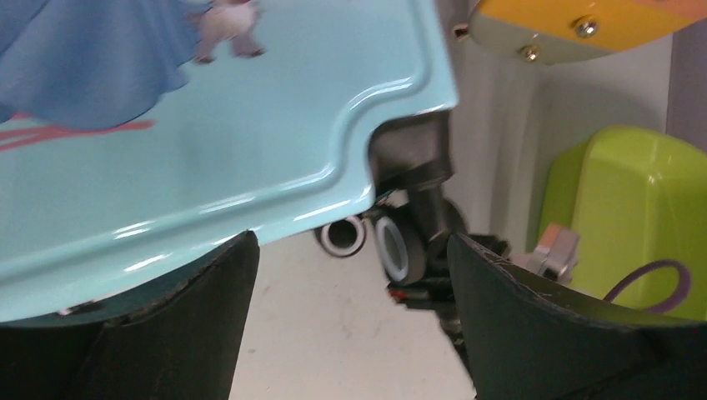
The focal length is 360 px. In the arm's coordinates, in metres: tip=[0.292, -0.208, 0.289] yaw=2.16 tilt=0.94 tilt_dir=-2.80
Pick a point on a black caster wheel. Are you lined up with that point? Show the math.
Black caster wheel: at (339, 237)
Spot straight below the gripper: (326, 236)
Gap right in the image ≈ 0.062 m
Gap up in the image ≈ -0.016 m
Image right, in the arm's axes = (cos(yaw), sin(yaw)) = (cos(2.16), sin(2.16)) = (-0.556, 0.831)
Image up, in the arm's axes = (-sin(yaw), cos(yaw)) = (-0.831, -0.556)
Move = gap right * image right + gap up * image up = 0.062 * (-0.556, 0.831) + (-0.016) * (-0.831, -0.556) = (-0.021, 0.060) m
New position = tip + move = (0.292, -0.208) + (-0.021, 0.060) = (0.271, -0.148) m
Distance to move = sqrt((-0.021)^2 + 0.060^2) = 0.064 m
Lined up (within 0.02 m)? 0.064 >= 0.02, so no
